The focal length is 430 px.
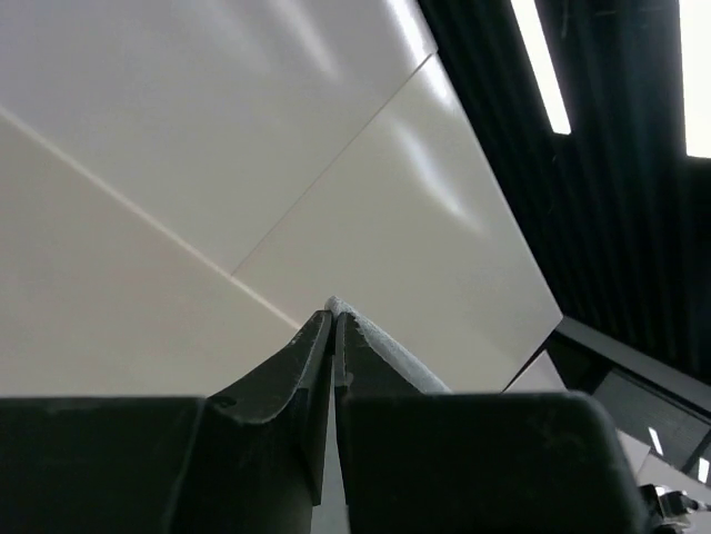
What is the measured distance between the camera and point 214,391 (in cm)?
93.4

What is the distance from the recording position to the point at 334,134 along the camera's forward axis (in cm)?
88.1

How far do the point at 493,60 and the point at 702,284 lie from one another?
2.74 metres

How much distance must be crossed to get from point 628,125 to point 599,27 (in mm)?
751

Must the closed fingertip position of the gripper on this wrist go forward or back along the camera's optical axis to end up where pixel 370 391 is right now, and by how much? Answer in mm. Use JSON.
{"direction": "back", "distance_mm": 69}

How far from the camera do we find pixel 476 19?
323.4 centimetres

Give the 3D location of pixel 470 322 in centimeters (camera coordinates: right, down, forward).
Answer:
(43.7, 17.3, 153.6)

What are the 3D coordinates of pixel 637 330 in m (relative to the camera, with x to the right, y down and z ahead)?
(3.473, 0.691, 5.137)

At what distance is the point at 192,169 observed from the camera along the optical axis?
2.432 ft

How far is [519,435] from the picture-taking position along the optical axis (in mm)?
32

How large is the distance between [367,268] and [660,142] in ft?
10.14

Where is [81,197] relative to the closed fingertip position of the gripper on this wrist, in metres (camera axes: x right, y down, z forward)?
(-0.402, -0.132, 0.507)

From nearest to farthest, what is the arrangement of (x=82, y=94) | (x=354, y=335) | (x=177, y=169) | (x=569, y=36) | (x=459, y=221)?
(x=354, y=335), (x=82, y=94), (x=177, y=169), (x=459, y=221), (x=569, y=36)

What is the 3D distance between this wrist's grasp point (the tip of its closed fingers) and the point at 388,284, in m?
1.04

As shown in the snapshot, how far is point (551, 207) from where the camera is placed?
433.6 centimetres

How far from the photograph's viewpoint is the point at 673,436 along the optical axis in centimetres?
478.1

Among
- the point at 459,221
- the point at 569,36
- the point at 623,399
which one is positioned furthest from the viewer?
the point at 623,399

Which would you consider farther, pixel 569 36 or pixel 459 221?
pixel 569 36

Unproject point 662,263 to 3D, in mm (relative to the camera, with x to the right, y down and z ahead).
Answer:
(2932, -94, 3982)

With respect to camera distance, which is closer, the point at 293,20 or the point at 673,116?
the point at 293,20

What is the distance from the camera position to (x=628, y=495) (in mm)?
30

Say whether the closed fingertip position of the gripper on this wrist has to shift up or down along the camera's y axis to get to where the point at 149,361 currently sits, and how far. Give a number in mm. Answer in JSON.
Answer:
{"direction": "down", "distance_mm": 151}

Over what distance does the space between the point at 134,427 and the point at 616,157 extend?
4.07 m

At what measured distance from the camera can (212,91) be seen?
714mm

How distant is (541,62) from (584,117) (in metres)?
0.60

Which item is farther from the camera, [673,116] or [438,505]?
[673,116]

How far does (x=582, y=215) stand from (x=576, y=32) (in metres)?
1.83
